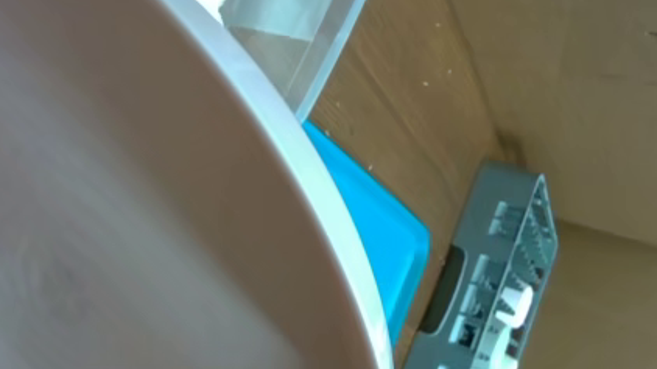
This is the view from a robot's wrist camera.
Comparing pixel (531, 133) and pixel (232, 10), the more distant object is pixel (531, 133).
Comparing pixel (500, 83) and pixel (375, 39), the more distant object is pixel (500, 83).
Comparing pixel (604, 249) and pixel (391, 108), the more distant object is pixel (604, 249).
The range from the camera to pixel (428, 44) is 23.0 inches.
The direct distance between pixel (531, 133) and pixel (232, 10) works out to 25.4 inches.
